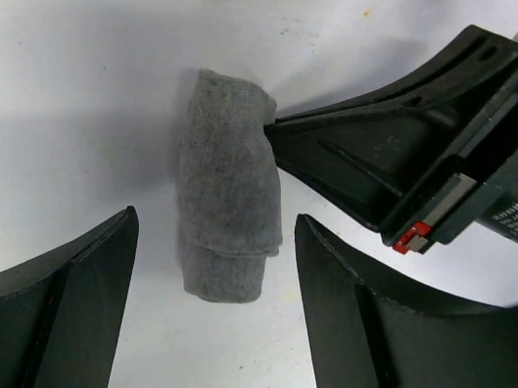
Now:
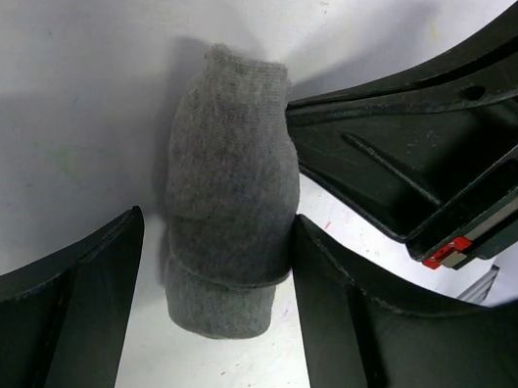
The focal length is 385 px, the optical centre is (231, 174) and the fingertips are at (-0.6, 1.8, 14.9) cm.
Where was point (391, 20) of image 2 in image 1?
[378, 56]
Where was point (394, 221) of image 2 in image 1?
[369, 214]
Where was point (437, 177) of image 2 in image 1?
[399, 176]
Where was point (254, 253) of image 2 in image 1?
[235, 223]
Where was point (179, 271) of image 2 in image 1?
[187, 244]
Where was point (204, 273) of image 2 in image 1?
[201, 242]
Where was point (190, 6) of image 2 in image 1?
[198, 47]
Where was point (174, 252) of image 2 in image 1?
[184, 227]
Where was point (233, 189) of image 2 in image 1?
[215, 169]
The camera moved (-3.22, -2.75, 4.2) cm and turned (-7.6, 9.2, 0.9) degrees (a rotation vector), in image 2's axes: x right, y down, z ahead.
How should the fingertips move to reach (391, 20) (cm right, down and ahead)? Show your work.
Match in image 1: (378, 56)
Lens distortion: small
With the camera's turn undone = (378, 56) rotated by (7.6, -9.2, -0.9) degrees = (314, 3)
Parallax in x = 314 - 391 = -77 px
Pixels from centre = 314 - 231 = 83 px
Depth = (focal length * move right - pixels from centre * move ahead) / parallax = (385 * (-3.22) - 83 * 4.2) / (-77) = (-1239.7 - 348.6) / (-77) = -1588.3 / (-77) = 20.6 cm
Right of the camera: about 8.6 cm
Down from the camera: about -8.4 cm
From the fingertips = (right, down, depth) - fingertips = (8.6, -8.4, 20.6) - (-0.6, 1.8, 14.9) = (9.2, -10.2, 5.7) cm
Is that point where the fingertips would close? no
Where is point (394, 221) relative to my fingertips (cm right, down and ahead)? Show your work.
Match in image 1: (369, 214)
Lens distortion: small
With the camera's turn undone = (369, 214) rotated by (7.6, -9.2, -0.9) degrees = (302, 160)
Parallax in x = 302 - 394 = -92 px
Pixels from centre = 302 - 231 = 71 px
Depth = (focal length * move right - pixels from centre * move ahead) / parallax = (385 * (-3.22) - 71 * 4.2) / (-92) = (-1239.7 - 298.2) / (-92) = -1537.9 / (-92) = 16.7 cm
Right of the camera = (x - centre x) * depth / focal length = (394 - 231) * 16.7 / 385 = 7.1 cm
Down from the camera = (y - centre y) * depth / focal length = (221 - 174) * 16.7 / 385 = 2.0 cm
From the fingertips = (right, down, depth) - fingertips = (7.1, 2.0, 16.7) - (-0.6, 1.8, 14.9) = (7.7, 0.2, 1.8) cm
Is that point where the fingertips would close? no
